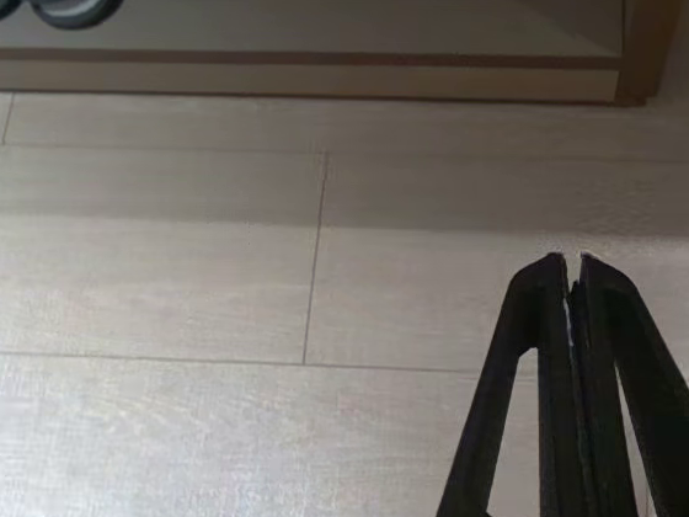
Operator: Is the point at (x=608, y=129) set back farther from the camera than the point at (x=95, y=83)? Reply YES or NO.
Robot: NO.
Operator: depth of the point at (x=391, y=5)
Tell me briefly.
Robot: The camera is 70.1cm from the point at (x=391, y=5).
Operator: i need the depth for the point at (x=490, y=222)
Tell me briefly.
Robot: It's roughly 69.7cm from the lens.
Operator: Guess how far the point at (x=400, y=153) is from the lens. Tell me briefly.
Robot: Estimated at 73.7cm.
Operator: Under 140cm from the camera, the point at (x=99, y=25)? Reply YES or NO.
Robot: YES.
